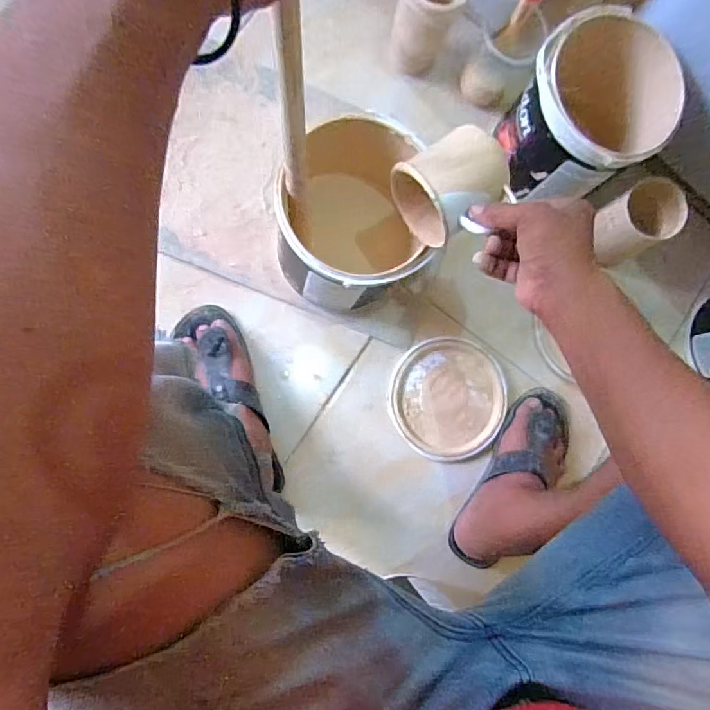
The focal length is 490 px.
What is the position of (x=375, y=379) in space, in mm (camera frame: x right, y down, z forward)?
(29, 38, 711)

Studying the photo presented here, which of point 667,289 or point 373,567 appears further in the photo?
point 667,289

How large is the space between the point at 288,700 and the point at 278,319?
1.736ft

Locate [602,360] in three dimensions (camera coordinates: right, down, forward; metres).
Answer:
(0.187, 0.006, 0.375)

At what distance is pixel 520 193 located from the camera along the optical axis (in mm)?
737

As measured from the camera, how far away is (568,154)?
0.633 m

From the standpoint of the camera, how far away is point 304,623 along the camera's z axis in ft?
0.800

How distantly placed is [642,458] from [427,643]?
0.204m

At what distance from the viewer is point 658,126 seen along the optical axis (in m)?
0.664

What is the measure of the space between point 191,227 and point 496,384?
1.598 ft

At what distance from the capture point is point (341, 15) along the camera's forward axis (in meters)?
0.780

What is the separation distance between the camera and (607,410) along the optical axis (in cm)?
37.3

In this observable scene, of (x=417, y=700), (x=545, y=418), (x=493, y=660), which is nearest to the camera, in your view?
(x=417, y=700)

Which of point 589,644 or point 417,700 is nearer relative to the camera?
point 417,700

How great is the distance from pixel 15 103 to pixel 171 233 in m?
0.568

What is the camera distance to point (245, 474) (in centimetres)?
24.8

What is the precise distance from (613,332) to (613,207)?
40.0 cm

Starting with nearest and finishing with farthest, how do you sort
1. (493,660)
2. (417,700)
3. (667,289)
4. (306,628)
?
(306,628) → (417,700) → (493,660) → (667,289)

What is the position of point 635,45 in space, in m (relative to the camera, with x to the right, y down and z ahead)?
(0.355, -0.388, 0.668)

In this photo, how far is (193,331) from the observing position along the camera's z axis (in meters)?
0.667

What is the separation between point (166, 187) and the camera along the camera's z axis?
2.311 ft

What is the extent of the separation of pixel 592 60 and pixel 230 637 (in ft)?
2.655

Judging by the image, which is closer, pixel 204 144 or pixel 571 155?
pixel 571 155
